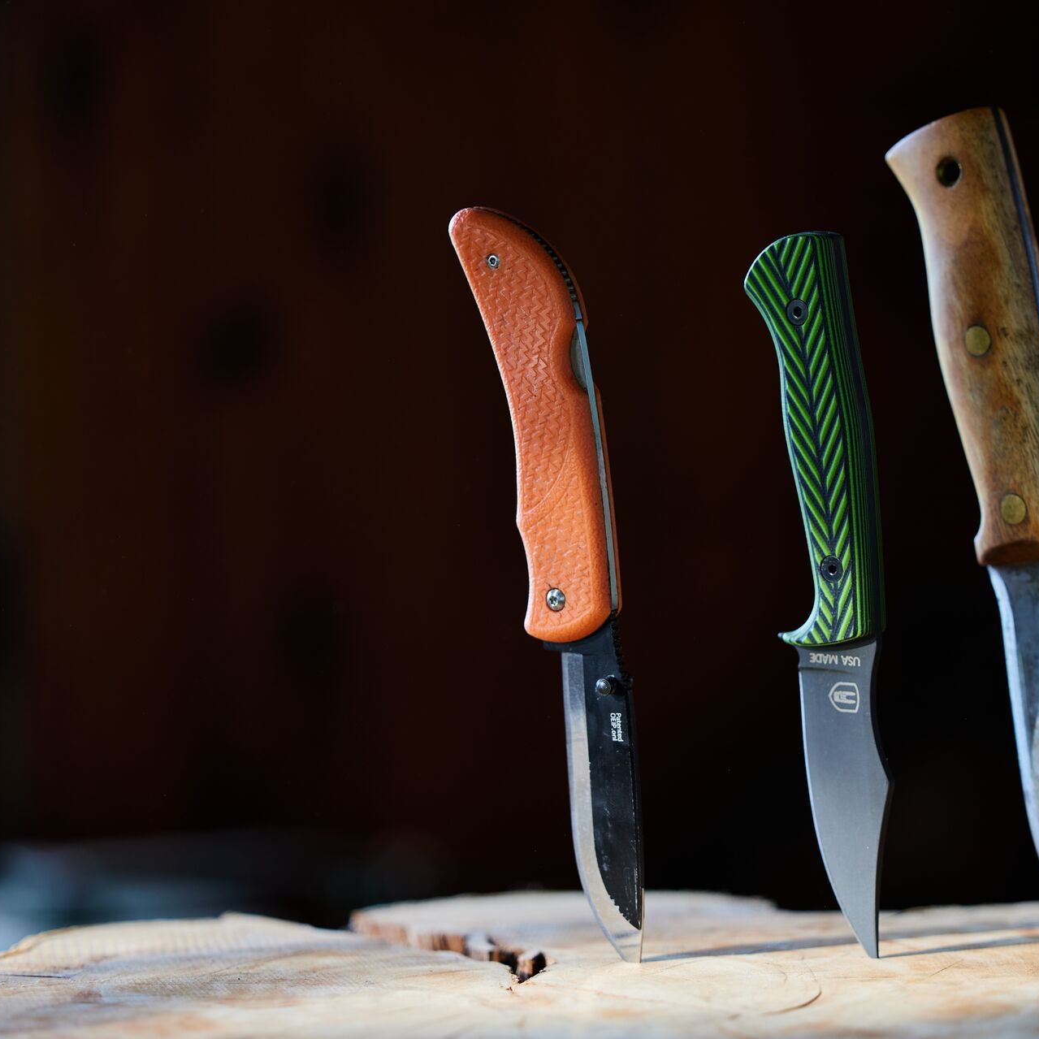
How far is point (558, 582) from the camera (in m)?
0.765
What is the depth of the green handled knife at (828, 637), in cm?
76.1
